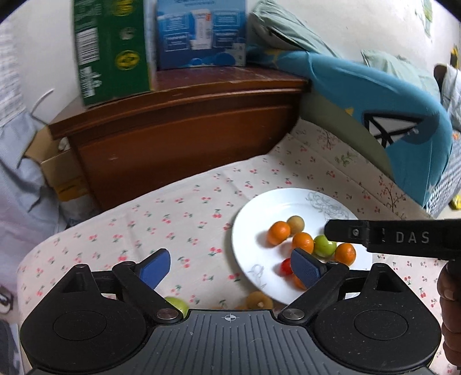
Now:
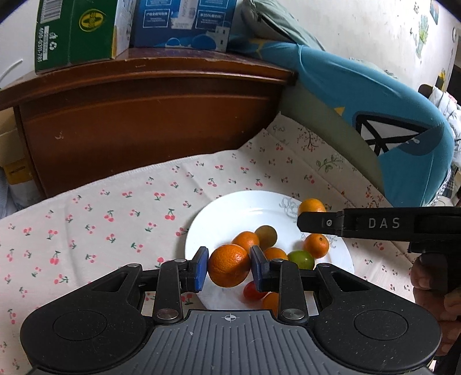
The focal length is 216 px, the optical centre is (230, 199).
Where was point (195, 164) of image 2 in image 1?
[233, 170]
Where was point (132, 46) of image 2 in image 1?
[159, 69]
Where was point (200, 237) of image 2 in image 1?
[243, 229]
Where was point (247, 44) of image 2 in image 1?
[263, 56]
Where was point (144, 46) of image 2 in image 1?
[170, 68]
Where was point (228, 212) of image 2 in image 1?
[264, 208]
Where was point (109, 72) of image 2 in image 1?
[152, 102]
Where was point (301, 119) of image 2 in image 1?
[319, 122]
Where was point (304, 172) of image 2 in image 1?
[326, 168]
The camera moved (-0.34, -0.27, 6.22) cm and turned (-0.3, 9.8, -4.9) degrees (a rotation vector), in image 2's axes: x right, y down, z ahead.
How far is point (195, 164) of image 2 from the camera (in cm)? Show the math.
In image 1: (233, 170)
Lens distortion: small
Corrected for the turn = (233, 170) rotated by (0.3, -9.8, 4.9) degrees = (198, 167)
Parallax in x = 198 - 195 = 3 px, too small to triangulate
Depth: about 33.7 cm
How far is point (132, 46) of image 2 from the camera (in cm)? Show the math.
In image 1: (159, 69)
Lens distortion: too large to triangulate
Depth: about 40.0 cm
